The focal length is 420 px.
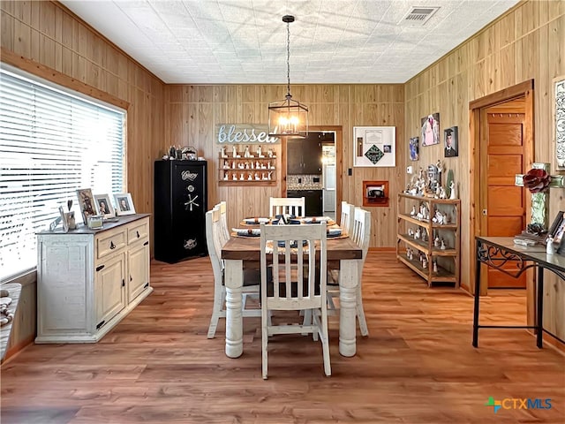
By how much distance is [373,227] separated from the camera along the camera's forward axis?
702 centimetres

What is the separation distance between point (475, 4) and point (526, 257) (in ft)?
7.66

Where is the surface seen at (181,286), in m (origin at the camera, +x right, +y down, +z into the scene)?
(-1.18, 0.87, 4.86)

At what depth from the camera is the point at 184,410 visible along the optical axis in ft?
7.48

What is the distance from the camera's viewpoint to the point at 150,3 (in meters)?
3.60

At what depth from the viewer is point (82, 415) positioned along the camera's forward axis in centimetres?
223

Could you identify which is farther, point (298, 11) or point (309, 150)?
point (309, 150)

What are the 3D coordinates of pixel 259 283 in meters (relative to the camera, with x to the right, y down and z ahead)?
(-0.18, 0.57, 3.27)

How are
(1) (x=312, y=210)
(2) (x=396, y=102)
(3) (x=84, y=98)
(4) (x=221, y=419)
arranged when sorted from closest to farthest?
(4) (x=221, y=419) < (3) (x=84, y=98) < (2) (x=396, y=102) < (1) (x=312, y=210)

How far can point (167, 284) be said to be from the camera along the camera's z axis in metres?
4.95

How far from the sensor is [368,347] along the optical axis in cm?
310

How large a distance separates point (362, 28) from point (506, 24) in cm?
131

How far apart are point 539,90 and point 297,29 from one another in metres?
2.28

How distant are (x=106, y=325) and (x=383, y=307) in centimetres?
252

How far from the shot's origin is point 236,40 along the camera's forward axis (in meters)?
4.57

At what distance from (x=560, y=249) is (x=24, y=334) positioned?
3.76m

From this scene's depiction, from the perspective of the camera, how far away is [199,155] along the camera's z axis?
22.7ft

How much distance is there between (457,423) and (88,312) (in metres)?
2.64

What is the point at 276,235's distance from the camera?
101 inches

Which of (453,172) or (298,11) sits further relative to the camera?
(453,172)

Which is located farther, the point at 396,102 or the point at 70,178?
the point at 396,102

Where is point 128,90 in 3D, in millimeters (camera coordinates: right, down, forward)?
(-1979, -1559, 5336)

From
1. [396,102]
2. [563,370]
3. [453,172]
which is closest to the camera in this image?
[563,370]
